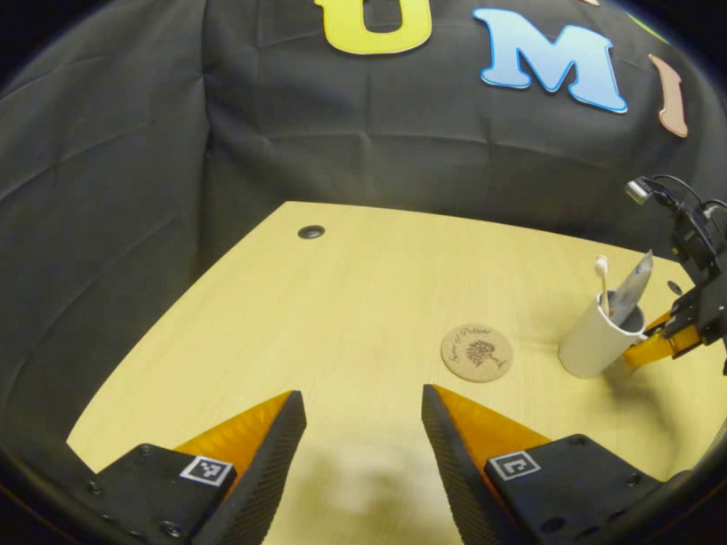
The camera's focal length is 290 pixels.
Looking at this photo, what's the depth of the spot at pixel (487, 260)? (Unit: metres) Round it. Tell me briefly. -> That's 0.51 m.
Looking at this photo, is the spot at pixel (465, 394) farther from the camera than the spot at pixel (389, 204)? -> no
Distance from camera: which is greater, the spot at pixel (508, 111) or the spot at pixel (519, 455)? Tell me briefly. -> The spot at pixel (508, 111), I'd say.
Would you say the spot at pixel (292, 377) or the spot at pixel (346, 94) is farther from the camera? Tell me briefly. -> The spot at pixel (346, 94), it's more distant.
